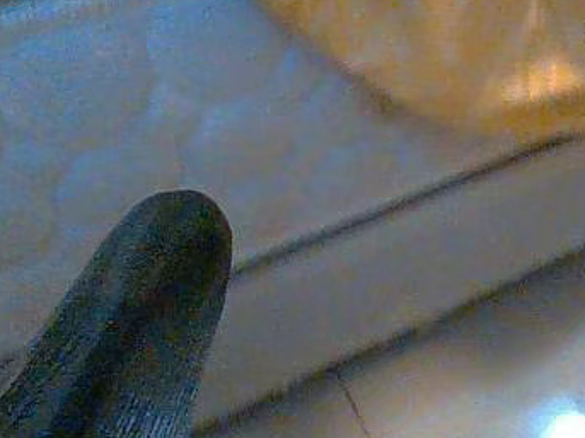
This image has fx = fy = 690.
In the depth comparison of the spot at (19, 241) and the spot at (123, 425), the closer one is the spot at (123, 425).
The depth gap between the spot at (79, 319) and the farther spot at (512, 423) is 22.6in.
From the spot at (75, 135) to the spot at (19, 241) it is 2.8in.
Between the spot at (123, 425) and the spot at (79, 319), the distance is 0.5in.
